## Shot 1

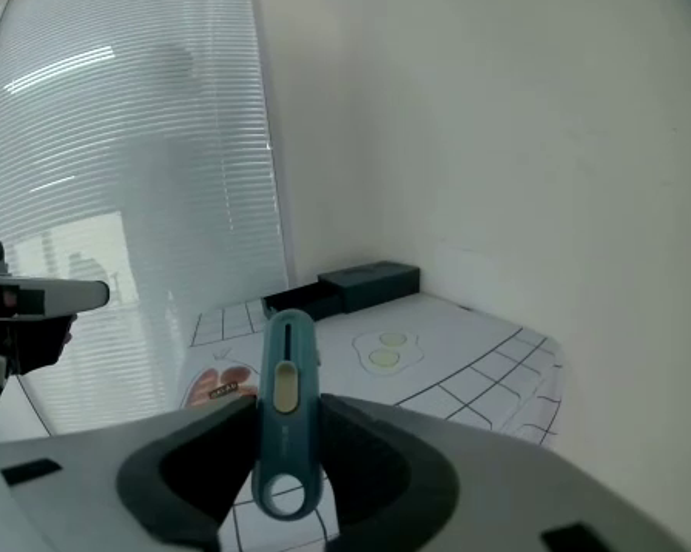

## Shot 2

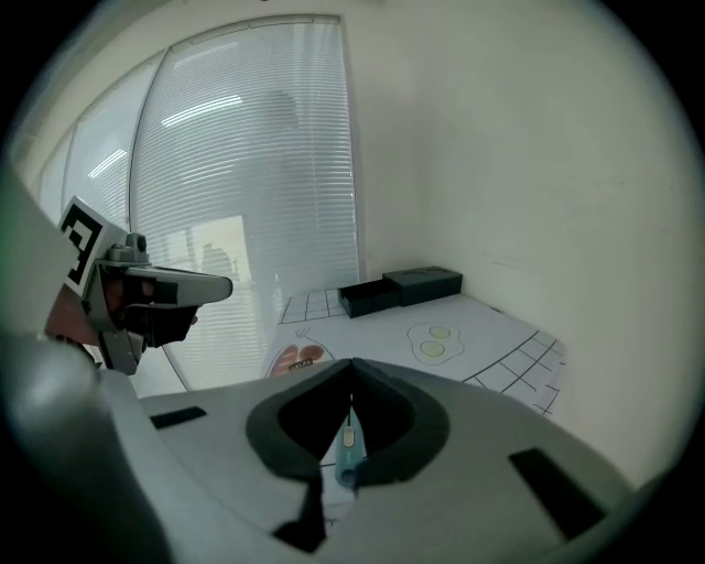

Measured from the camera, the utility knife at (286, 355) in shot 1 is 106 millimetres away.
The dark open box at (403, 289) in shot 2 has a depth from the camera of 448 millimetres.
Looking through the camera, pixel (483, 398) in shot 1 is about 260 millimetres away.
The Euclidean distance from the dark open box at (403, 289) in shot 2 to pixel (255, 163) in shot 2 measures 697 millimetres.
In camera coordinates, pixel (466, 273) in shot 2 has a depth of 481 millimetres.
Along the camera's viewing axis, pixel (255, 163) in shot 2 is 502 millimetres out.
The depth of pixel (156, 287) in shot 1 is 529 millimetres.
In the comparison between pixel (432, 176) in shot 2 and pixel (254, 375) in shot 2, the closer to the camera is pixel (432, 176) in shot 2.
